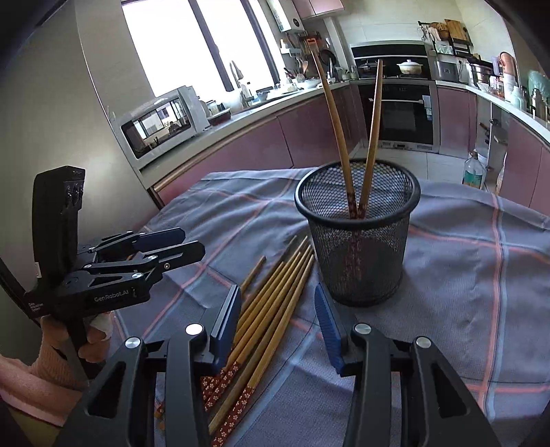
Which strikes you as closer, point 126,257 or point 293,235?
point 126,257

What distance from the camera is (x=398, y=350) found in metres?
0.068

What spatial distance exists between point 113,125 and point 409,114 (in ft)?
7.682

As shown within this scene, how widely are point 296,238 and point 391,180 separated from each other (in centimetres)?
13.6

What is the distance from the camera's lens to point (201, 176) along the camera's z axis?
71.3cm

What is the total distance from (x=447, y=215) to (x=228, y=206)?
1.106 feet

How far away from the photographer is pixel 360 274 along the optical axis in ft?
0.460

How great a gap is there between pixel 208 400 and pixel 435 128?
2.443 metres

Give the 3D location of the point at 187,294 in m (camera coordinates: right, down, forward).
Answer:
(-0.110, 0.070, 0.242)

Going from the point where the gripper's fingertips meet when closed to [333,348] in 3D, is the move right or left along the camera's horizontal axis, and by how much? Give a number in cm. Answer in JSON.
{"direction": "right", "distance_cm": 2.3}

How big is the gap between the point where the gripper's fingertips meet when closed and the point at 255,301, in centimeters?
8.0

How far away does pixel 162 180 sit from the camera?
0.604 metres

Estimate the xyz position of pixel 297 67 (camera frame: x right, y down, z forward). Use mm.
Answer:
(230, -1855, 1730)

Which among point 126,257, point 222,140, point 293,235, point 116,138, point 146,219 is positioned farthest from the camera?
point 222,140

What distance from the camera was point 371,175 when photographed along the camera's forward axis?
0.480ft

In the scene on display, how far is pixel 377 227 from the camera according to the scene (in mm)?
102

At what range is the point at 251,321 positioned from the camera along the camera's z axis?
0.186 meters

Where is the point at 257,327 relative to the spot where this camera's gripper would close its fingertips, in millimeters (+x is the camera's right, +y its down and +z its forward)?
(-18, 45, 52)

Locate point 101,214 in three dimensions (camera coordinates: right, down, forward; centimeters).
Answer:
(-43.6, -6.0, 39.4)

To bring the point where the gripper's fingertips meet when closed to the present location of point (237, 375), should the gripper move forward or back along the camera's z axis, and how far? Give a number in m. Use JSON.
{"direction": "forward", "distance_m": 0.022}

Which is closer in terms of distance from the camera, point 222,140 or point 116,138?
point 116,138

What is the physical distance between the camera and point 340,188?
170 millimetres

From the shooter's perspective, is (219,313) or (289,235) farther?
(289,235)

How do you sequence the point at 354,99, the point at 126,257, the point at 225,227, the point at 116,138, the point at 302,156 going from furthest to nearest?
the point at 354,99 → the point at 302,156 → the point at 116,138 → the point at 225,227 → the point at 126,257

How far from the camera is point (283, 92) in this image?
1534mm

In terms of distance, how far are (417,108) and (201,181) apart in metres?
2.142

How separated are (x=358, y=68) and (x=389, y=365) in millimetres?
2668
